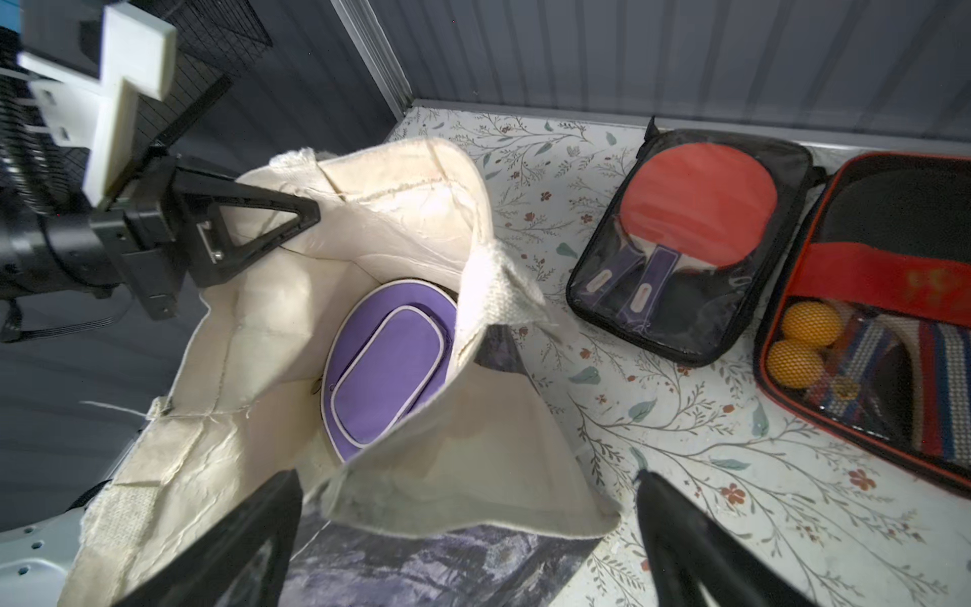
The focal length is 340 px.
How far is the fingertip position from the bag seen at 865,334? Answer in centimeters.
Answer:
38.2 centimeters
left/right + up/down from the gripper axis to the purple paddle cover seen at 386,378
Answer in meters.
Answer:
left 0.086 meters; down 0.123 meters
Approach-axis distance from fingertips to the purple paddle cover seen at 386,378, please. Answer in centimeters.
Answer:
20.0 centimeters
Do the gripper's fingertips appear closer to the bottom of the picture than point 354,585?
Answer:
no
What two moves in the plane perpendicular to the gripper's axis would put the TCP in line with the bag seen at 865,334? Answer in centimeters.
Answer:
right 32.8 centimeters; down 6.5 centimeters
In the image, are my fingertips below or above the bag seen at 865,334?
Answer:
below
